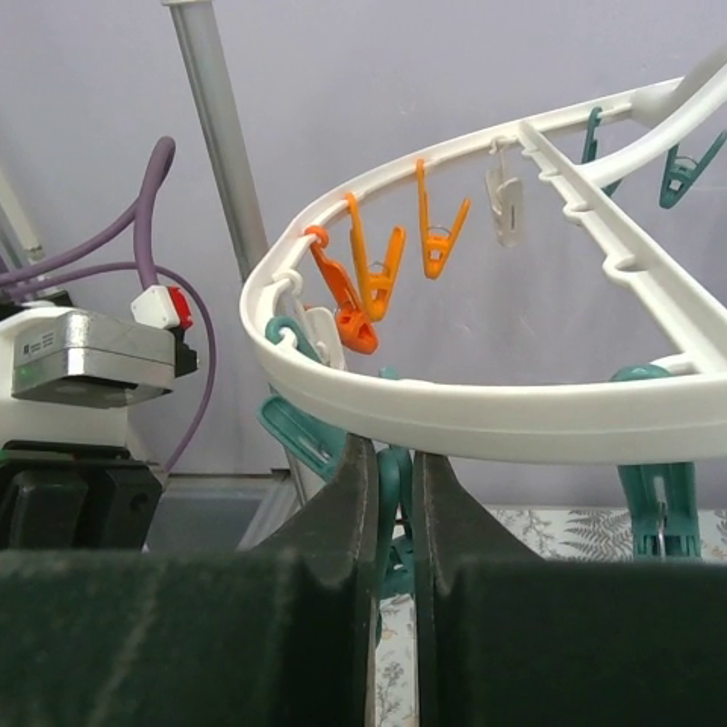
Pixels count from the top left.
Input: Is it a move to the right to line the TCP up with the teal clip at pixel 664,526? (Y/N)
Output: Y
